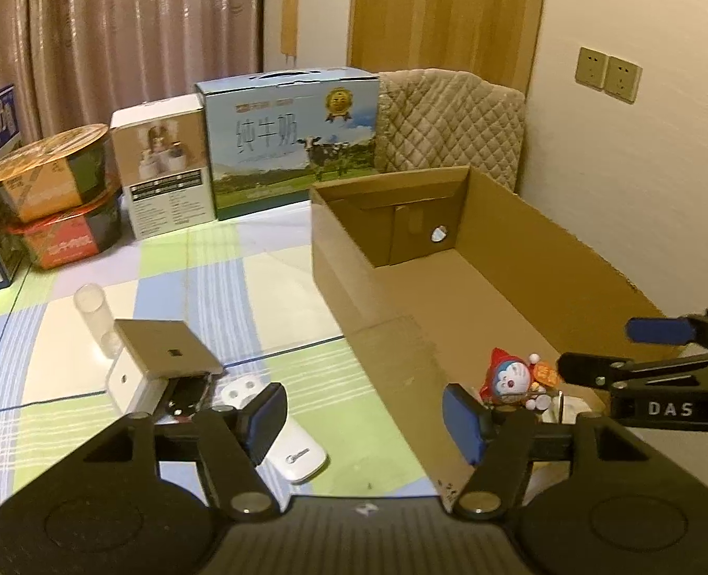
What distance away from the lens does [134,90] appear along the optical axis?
3.733 feet

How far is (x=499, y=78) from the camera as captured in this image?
0.799m

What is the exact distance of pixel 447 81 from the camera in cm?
71.7

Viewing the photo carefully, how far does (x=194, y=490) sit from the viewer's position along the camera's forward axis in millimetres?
263

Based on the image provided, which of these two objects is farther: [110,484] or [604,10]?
[604,10]

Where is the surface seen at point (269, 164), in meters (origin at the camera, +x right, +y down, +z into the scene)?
(-0.128, -0.186, 0.562)

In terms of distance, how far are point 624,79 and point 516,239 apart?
1.883ft

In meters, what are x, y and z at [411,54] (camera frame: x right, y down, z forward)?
(0.113, -0.477, 0.689)

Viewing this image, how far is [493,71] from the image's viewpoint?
2.568 feet

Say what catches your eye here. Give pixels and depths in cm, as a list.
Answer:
- small grey-and-white box (159, 362): 31.2 cm
- checked worktop (282, 299): 45.2 cm
- white remote control (292, 453): 29.0 cm

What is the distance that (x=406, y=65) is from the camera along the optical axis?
700mm

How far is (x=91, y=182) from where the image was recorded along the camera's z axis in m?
0.439

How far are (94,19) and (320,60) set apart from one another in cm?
97.0

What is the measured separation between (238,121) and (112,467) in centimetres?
52.3

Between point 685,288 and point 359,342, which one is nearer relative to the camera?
point 359,342

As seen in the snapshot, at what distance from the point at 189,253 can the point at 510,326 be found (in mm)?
433

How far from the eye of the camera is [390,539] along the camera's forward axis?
5.1cm

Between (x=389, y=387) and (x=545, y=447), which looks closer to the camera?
(x=545, y=447)
